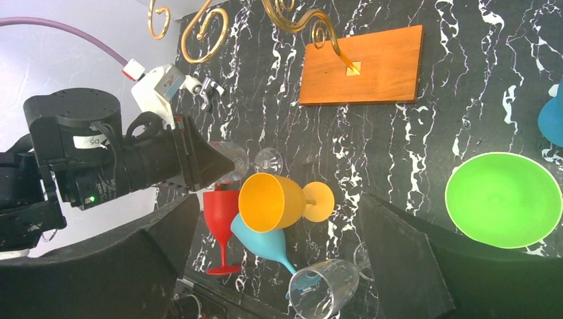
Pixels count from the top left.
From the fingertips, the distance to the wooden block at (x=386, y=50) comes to 42.1 centimetres.
